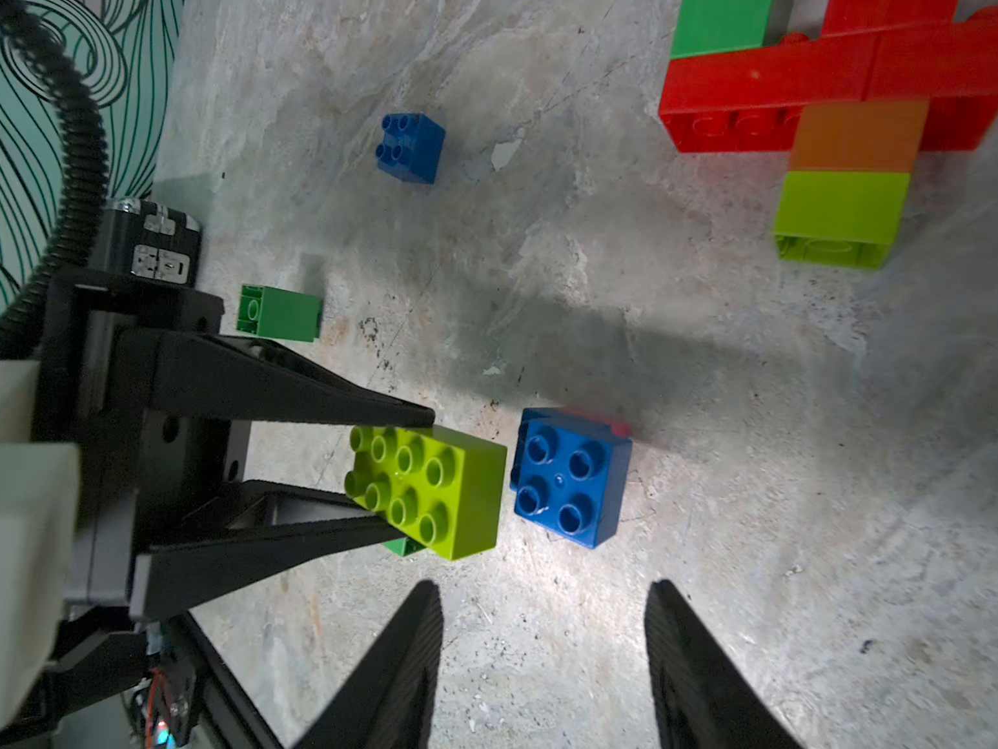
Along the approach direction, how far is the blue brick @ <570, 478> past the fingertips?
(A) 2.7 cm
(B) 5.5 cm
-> (B)
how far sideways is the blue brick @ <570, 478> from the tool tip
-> right by 1.2 cm
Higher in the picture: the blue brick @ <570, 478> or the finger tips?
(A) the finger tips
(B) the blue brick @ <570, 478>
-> (B)
